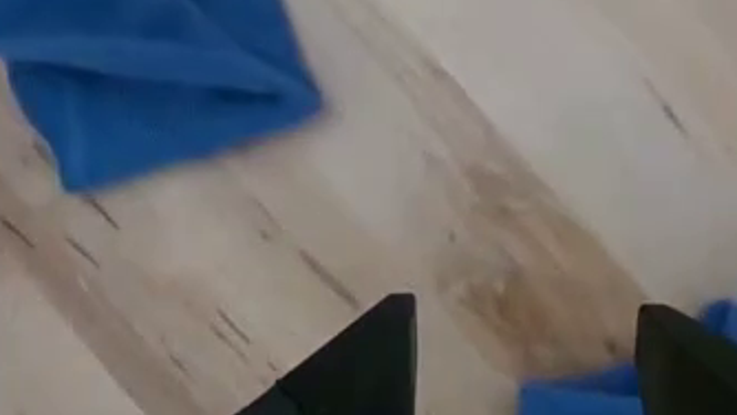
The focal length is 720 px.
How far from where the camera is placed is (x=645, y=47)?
0.611 ft

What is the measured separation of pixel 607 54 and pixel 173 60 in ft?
0.388

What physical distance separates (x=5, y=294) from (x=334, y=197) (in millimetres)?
106

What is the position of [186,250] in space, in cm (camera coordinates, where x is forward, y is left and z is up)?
(21.9, 5.2, -1.3)

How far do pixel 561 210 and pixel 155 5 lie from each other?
0.408 ft

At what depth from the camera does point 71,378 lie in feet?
0.746

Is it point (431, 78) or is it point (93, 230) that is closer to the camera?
point (431, 78)

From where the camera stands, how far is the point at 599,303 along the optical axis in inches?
7.55

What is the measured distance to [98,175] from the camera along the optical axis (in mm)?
221

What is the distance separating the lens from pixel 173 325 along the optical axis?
22.0 cm

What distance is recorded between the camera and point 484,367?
0.655 ft

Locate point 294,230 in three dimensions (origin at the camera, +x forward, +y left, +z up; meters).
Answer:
(0.211, 0.020, -0.007)

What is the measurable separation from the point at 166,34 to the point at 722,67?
15.2cm

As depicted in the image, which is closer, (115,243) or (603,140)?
(603,140)

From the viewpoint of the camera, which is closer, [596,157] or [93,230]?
[596,157]

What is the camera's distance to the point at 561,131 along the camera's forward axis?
0.632ft

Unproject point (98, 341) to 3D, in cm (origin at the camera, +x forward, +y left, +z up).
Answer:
(22.5, 8.0, -4.0)

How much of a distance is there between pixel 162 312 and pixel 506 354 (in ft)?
0.335

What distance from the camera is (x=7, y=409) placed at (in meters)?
0.232

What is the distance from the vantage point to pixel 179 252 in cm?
21.9

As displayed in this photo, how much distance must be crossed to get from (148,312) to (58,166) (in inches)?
1.98
